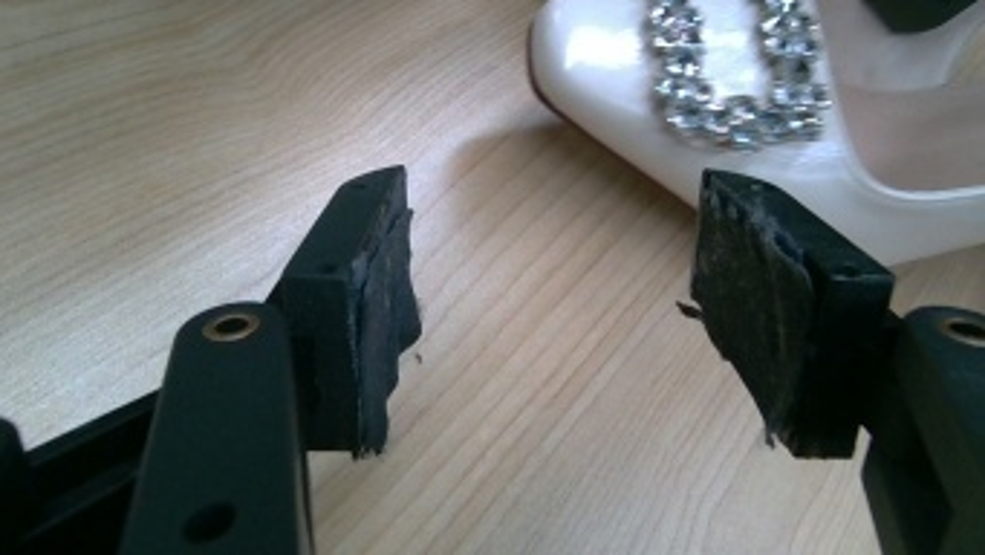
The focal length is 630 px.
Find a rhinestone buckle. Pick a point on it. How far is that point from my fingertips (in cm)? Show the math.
Where the fingertips would meet: at (548, 244), depth ≈ 11.2 cm
Rhinestone buckle: at (743, 122), depth ≈ 14.4 cm
Ahead = object depth - fingertip depth = 14.4 - 11.2 = 3.2 cm
Right of the fingertips ≈ 4.8 cm
Down from the fingertips ≈ -2.6 cm
Distance = √(ahead² + right² + down²) = √(3.2² + 4.8² + (-2.6)²) = 6.3 cm
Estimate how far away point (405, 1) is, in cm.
19.5
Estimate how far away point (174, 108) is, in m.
0.154
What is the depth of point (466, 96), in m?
0.186
